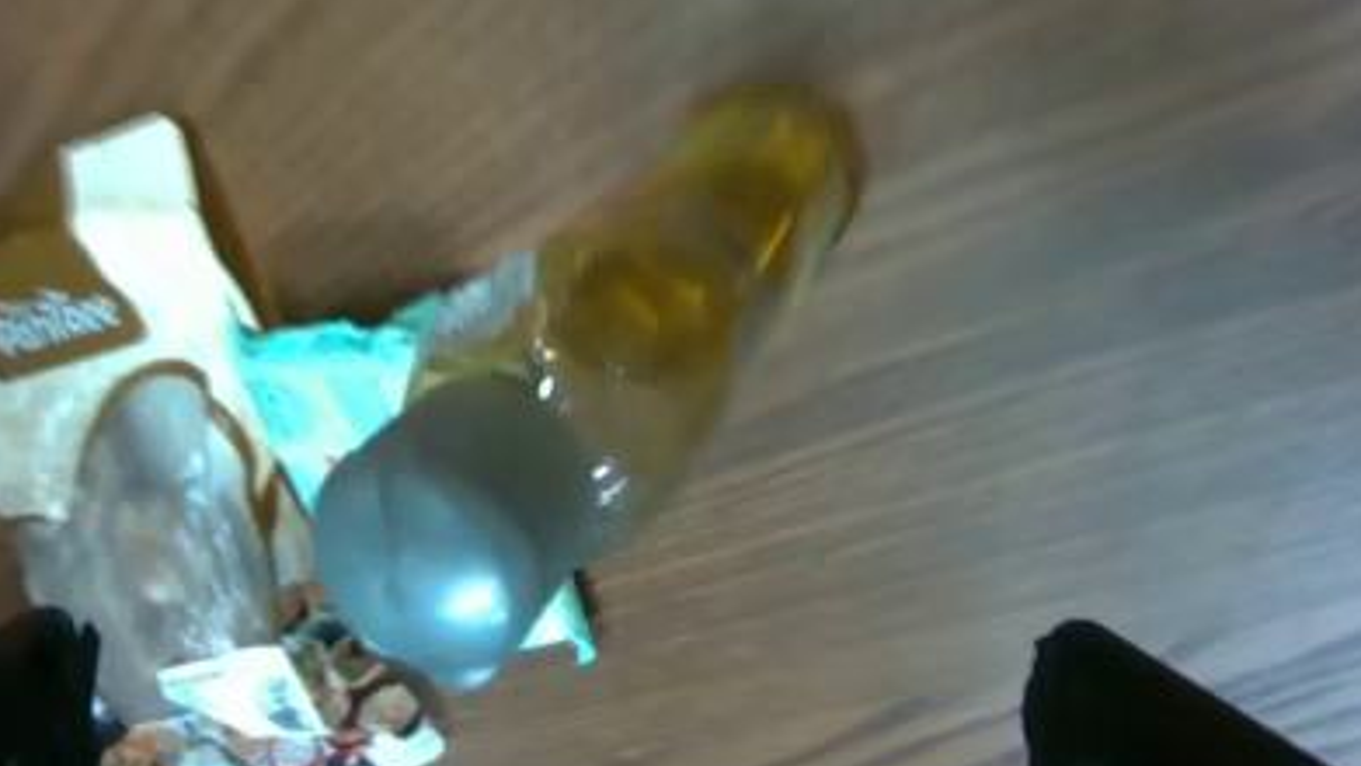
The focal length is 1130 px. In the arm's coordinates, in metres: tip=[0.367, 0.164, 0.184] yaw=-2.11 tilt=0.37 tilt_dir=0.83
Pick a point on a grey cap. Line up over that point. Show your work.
Grey cap: pixel (457, 496)
Spot straight below the gripper: (890, 148)
Error right in the picture ≈ -0.026 m
Error up in the picture ≈ -0.004 m
Picture right, in the arm's axes = (cos(yaw), sin(yaw)) = (cos(-2.11), sin(-2.11)) = (-0.513, -0.858)
Picture up, in the arm's axes = (-sin(yaw), cos(yaw)) = (0.858, -0.513)
Move = error right × picture right + error up × picture up = -0.026 × (-0.513, -0.858) + (-0.004) × (0.858, -0.513) = (0.010, 0.024) m
Goal = tip + move = (0.367, 0.164) + (0.010, 0.024) = (0.377, 0.188) m
Length of the move = √(0.010² + 0.024²) = 0.026 m
Lined up before the move (within 0.02 m)? 0.026 ≥ 0.02, so no
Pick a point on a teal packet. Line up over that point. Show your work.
Teal packet: pixel (328, 370)
Spot straight below the gripper: (890, 148)
Error right in the picture ≈ -0.135 m
Error up in the picture ≈ -0.066 m
Picture right, in the arm's axes = (cos(yaw), sin(yaw)) = (cos(-2.11), sin(-2.11)) = (-0.513, -0.858)
Picture up, in the arm's axes = (-sin(yaw), cos(yaw)) = (0.858, -0.513)
Move = error right × picture right + error up × picture up = -0.135 × (-0.513, -0.858) + (-0.066) × (0.858, -0.513) = (0.013, 0.150) m
Goal = tip + move = (0.367, 0.164) + (0.013, 0.150) = (0.380, 0.314) m
Length of the move = √(0.013² + 0.150²) = 0.151 m
Lined up before the move (within 0.02 m)? 0.151 ≥ 0.02, so no
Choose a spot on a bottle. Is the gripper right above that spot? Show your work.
Bottle: pixel (589, 346)
Spot straight below the gripper: (890, 148)
Error right in the picture ≈ -0.021 m
Error up in the picture ≈ 0.002 m
Picture right, in the arm's axes = (cos(yaw), sin(yaw)) = (cos(-2.11), sin(-2.11)) = (-0.513, -0.858)
Picture up, in the arm's axes = (-sin(yaw), cos(yaw)) = (0.858, -0.513)
Move = error right × picture right + error up × picture up = -0.021 × (-0.513, -0.858) + 0.002 × (0.858, -0.513) = (0.012, 0.017) m
Goal = tip + move = (0.367, 0.164) + (0.012, 0.017) = (0.379, 0.181) m
Length of the move = √(0.012² + 0.017²) = 0.021 m
Lined up (within 0.02 m)? 0.021 ≥ 0.02, so no
